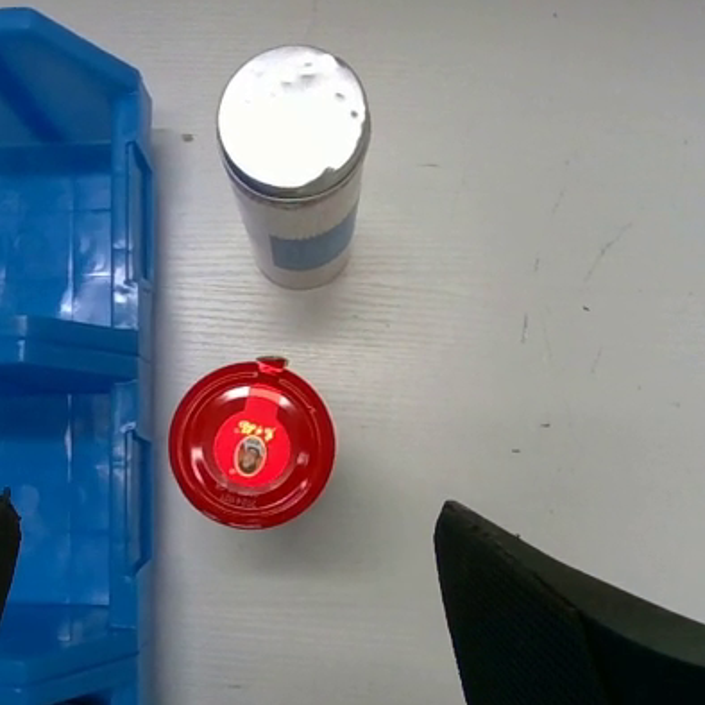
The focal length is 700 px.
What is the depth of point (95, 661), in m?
0.332
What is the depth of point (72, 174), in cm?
42.4
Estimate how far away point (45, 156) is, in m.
0.425
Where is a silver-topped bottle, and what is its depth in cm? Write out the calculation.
Position in the image: (292, 111)
Edges: (224, 166), (362, 166)
Span in the image = 362 - 224 = 138 px
Actual span ~ 5.3 cm
Depth = focal length * actual span / span in the image = 700 * 5.3 / 138 = 26.9 cm
